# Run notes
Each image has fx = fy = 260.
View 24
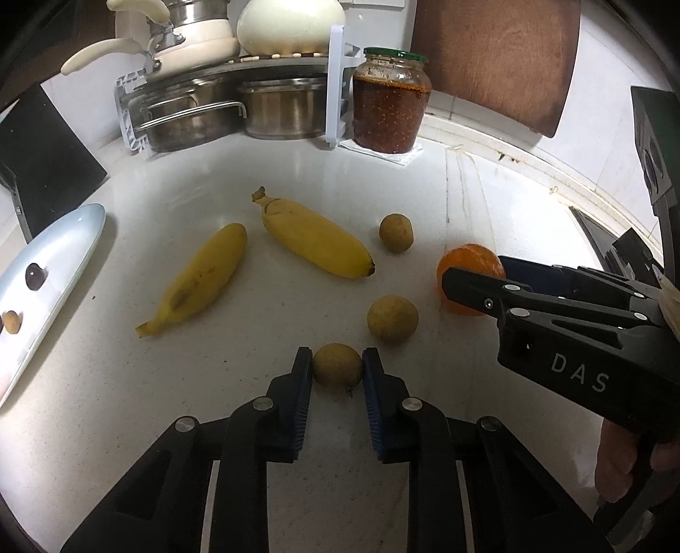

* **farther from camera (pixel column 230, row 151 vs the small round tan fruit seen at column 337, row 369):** Pixel column 230, row 151.
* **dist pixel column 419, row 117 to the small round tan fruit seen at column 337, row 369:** 32.2 cm.
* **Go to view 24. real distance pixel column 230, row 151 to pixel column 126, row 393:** 32.2 cm.
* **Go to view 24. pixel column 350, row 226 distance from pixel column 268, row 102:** 24.1 cm.
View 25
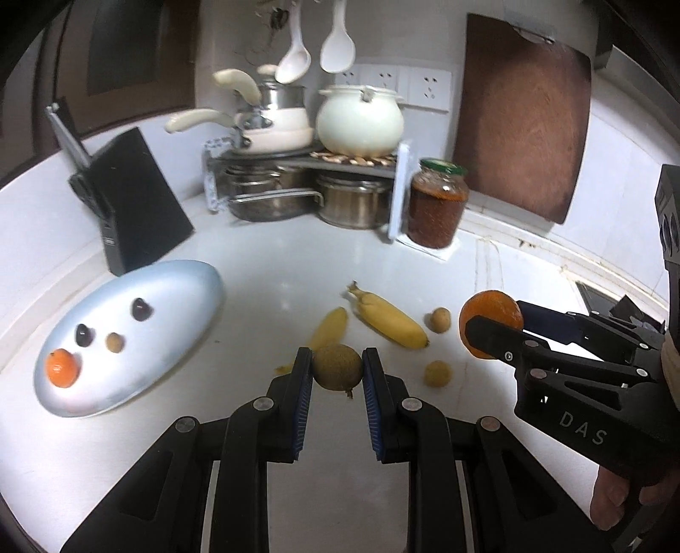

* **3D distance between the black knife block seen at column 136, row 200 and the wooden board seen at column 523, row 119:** 67.1 cm.
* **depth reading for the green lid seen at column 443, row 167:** 34.7 cm.
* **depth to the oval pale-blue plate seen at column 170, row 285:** 31.4 cm.
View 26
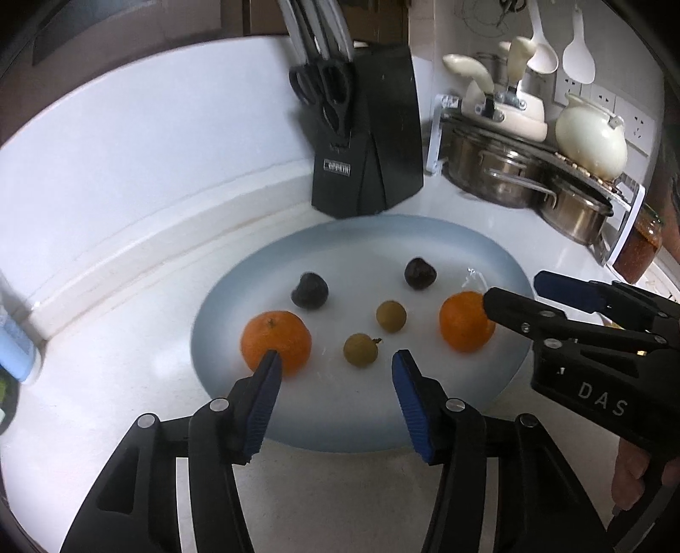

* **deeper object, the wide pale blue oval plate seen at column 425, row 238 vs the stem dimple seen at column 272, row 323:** The wide pale blue oval plate.
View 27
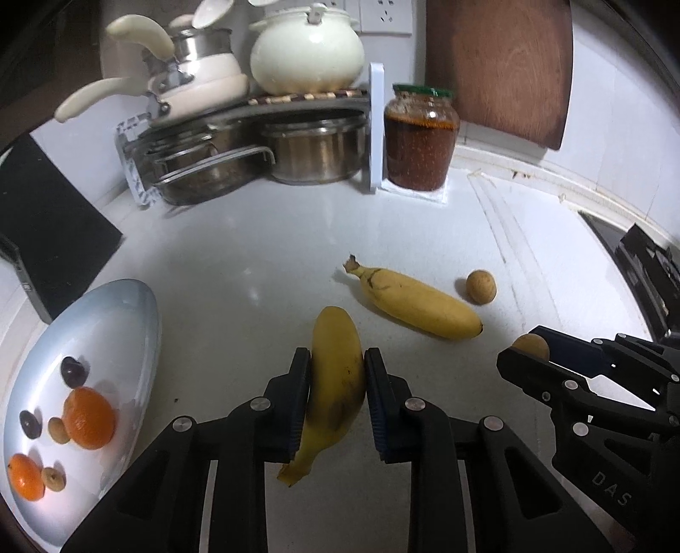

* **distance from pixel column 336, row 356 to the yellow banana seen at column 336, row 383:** 1.3 cm.
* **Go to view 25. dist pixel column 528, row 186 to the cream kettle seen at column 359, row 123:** 34.0 cm.
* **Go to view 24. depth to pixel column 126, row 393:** 10.4 cm.
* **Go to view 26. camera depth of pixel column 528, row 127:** 28.2 cm.
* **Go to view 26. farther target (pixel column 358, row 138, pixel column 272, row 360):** Pixel column 358, row 138.
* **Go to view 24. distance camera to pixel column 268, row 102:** 28.0 cm.
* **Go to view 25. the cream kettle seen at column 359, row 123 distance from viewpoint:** 35.7 cm.
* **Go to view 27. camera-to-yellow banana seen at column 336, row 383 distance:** 10.0 cm.
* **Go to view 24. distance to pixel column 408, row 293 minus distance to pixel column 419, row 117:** -11.0 cm.
